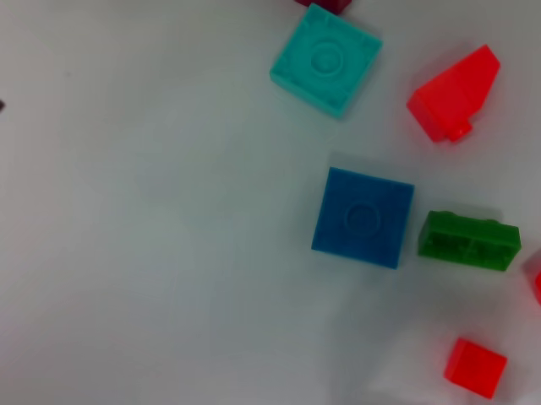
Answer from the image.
[request] After swapping the positions of the blue block seen at (365,208) and the green block seen at (487,244) in an editor, which side of the green block seen at (487,244) is the blue block seen at (365,208) on, right or left?
[reply] Right
[request] Which side edge, left or right, could the blue block seen at (365,208) reach only after the longer sideways trip?
[reply] Left
[request] Is the green block seen at (487,244) less or more of a hazard to an arm working on the right side of the view than to one on the left?
[reply] More
